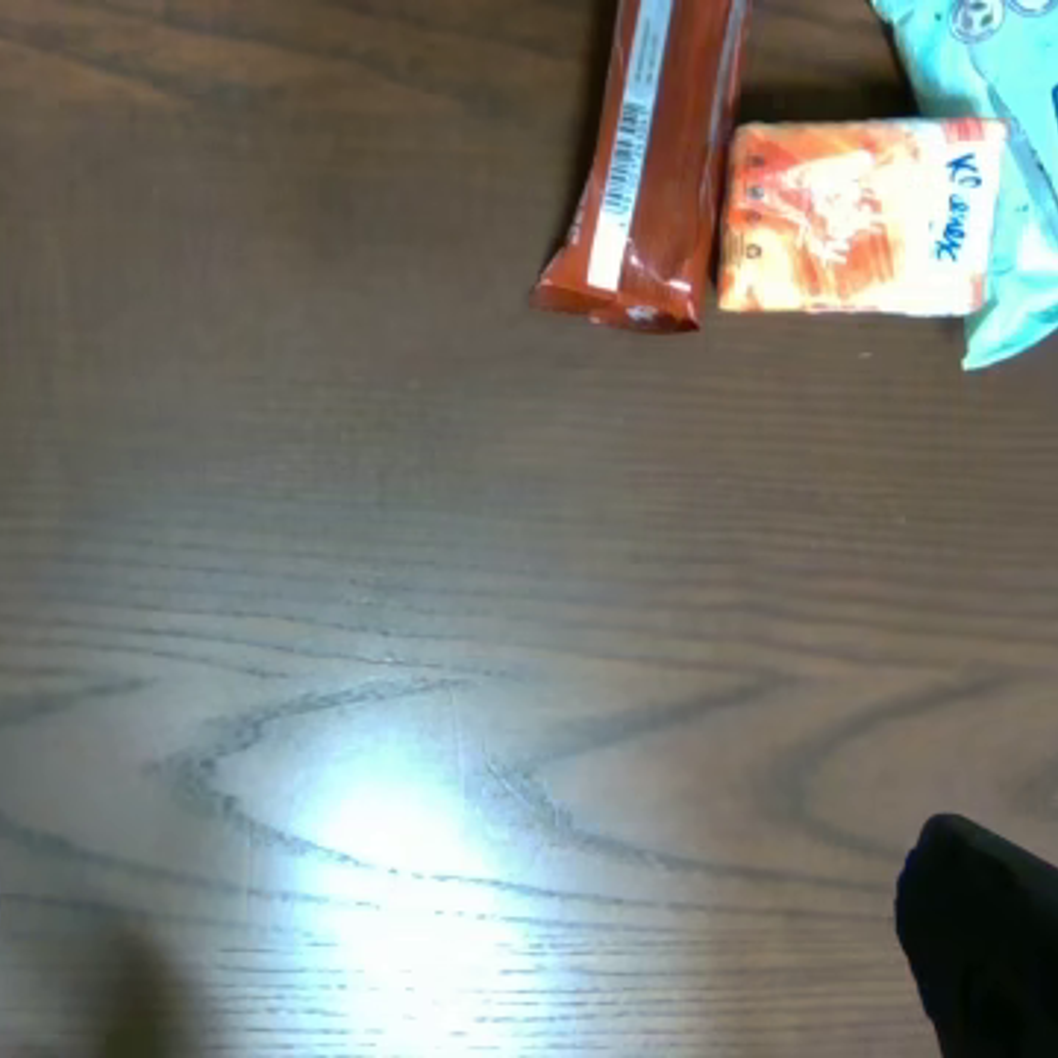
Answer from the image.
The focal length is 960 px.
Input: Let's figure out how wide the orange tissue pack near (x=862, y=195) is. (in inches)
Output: 2.1 inches
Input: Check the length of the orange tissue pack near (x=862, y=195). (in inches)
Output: 3.0 inches
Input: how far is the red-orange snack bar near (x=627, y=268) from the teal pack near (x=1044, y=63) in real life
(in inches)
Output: 5.0 inches
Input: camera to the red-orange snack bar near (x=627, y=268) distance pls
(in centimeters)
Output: 28.3 centimeters
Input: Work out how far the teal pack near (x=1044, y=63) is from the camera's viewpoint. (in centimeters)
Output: 26.3 centimeters
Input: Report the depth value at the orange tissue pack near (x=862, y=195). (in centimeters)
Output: 27.7 centimeters
